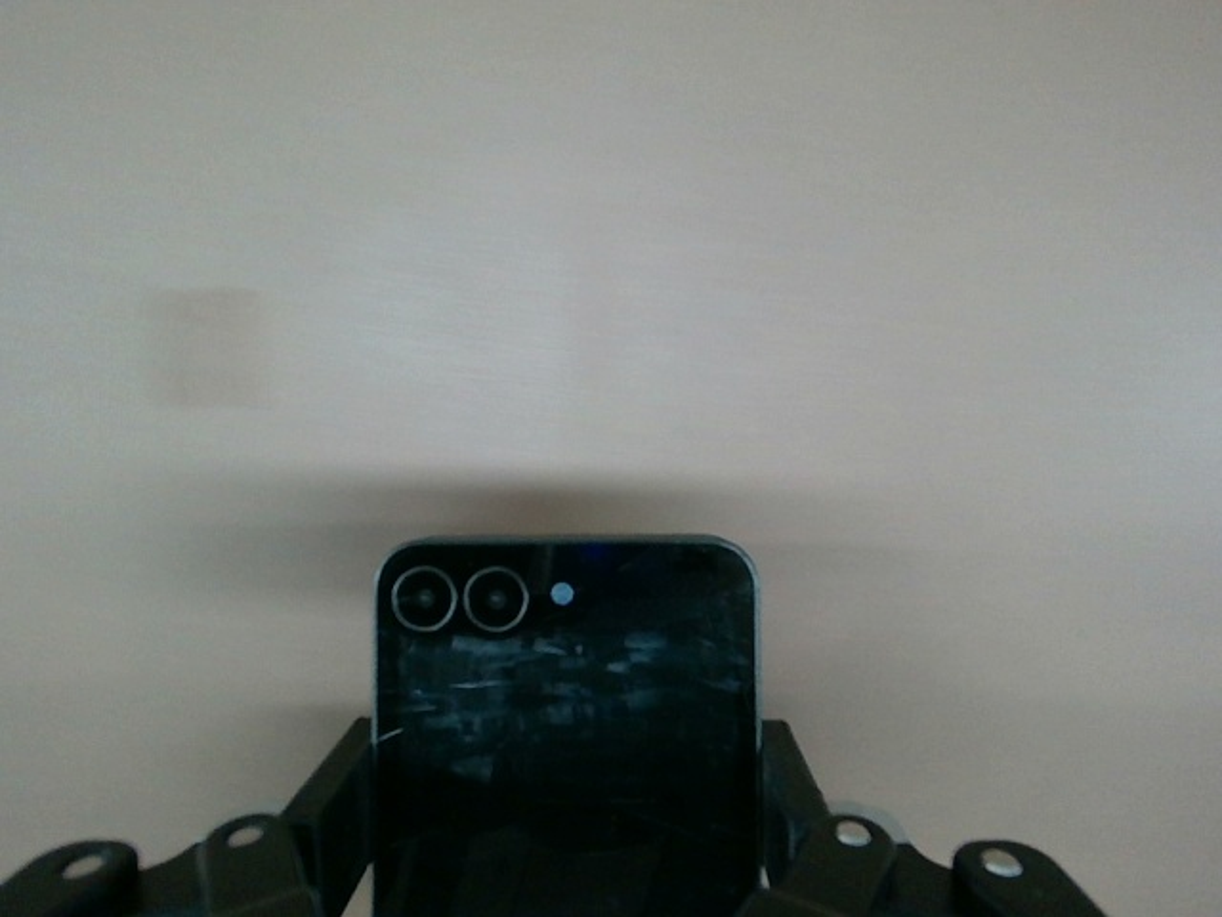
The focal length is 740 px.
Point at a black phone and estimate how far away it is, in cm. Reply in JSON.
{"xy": [566, 692], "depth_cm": 13.2}
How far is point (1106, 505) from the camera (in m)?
0.204
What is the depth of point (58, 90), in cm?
17.5
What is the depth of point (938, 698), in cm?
20.4
